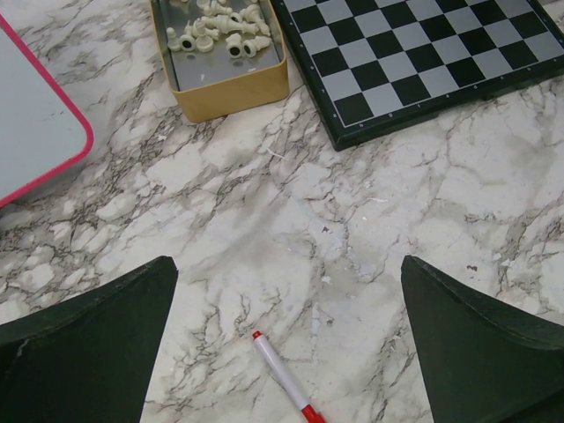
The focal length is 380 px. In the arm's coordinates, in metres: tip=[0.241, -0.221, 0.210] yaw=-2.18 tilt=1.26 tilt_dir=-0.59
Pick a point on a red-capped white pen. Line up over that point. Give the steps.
Red-capped white pen: pixel (287, 381)
Spot straight below the gripper: (303, 323)
Gap right in the picture ~ -0.013 m
Gap up in the picture ~ -0.047 m
Picture right, in the arm's axes = (cos(yaw), sin(yaw)) = (cos(-2.18), sin(-2.18)) = (-0.572, -0.820)
Picture up, in the arm's axes = (-sin(yaw), cos(yaw)) = (0.820, -0.572)
Move = gap right * picture right + gap up * picture up = -0.013 * (-0.572, -0.820) + (-0.047) * (0.820, -0.572) = (-0.031, 0.038) m
Goal = tip + move = (0.241, -0.221) + (-0.031, 0.038) = (0.210, -0.183) m
Distance to move = sqrt((-0.031)**2 + 0.038**2) = 0.049 m
Lined up before the move (within 0.02 m)? 0.049 >= 0.02, so no
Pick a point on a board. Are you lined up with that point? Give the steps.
Board: pixel (399, 59)
Spot straight below the gripper: (303, 323)
Gap right in the picture ~ 0.102 m
Gap up in the picture ~ 0.266 m
Picture right, in the arm's axes = (cos(yaw), sin(yaw)) = (cos(-2.18), sin(-2.18)) = (-0.572, -0.820)
Picture up, in the arm's axes = (-sin(yaw), cos(yaw)) = (0.820, -0.572)
Move = gap right * picture right + gap up * picture up = 0.102 * (-0.572, -0.820) + 0.266 * (0.820, -0.572) = (0.160, -0.236) m
Goal = tip + move = (0.241, -0.221) + (0.160, -0.236) = (0.401, -0.457) m
Distance to move = sqrt(0.160**2 + (-0.236)**2) = 0.285 m
Lined up (within 0.02 m)? 0.285 >= 0.02, so no
